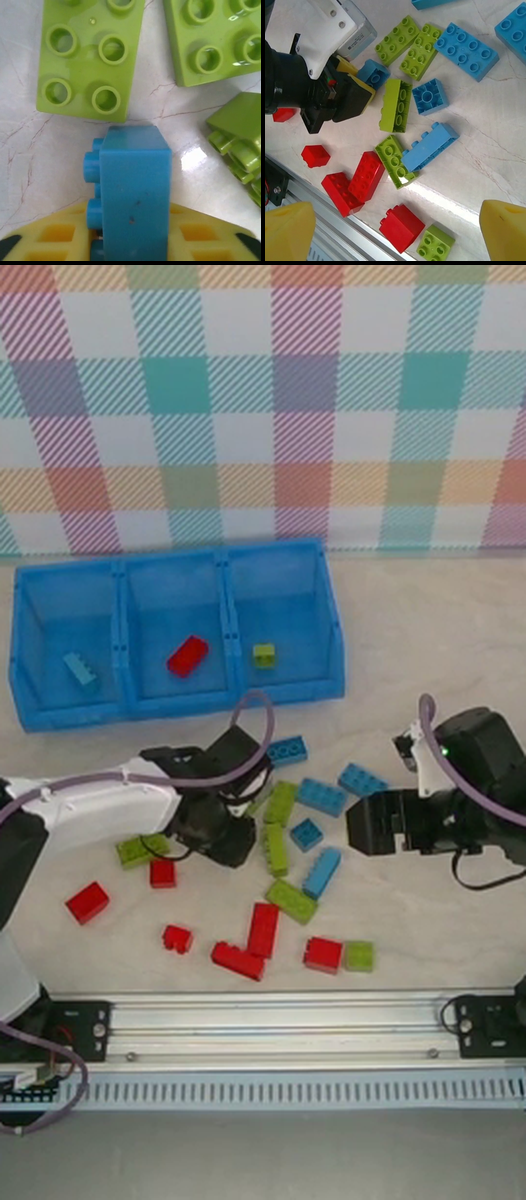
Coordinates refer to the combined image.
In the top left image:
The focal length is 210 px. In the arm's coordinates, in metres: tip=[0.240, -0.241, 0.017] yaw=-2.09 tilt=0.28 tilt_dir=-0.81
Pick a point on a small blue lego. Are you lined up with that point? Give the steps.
Small blue lego: pixel (131, 195)
Going straight down, the gripper lands at: (127, 212)
Offset right in the image ≈ -0.001 m
Offset up in the image ≈ 0.024 m
Image right, in the arm's axes = (cos(yaw), sin(yaw)) = (cos(-2.09), sin(-2.09)) = (-0.496, -0.868)
Image up, in the arm's axes = (-sin(yaw), cos(yaw)) = (0.868, -0.496)
Move = offset right · image right + offset up · image up = -0.001 · (-0.496, -0.868) + 0.024 · (0.868, -0.496) = (0.021, -0.011) m
New position = tip + move = (0.240, -0.241) + (0.021, -0.011) = (0.261, -0.252) m
Distance to move = √(0.021² + (-0.011)²) = 0.024 m
Lined up (within 0.02 m)? 0.024 ≥ 0.02, so no
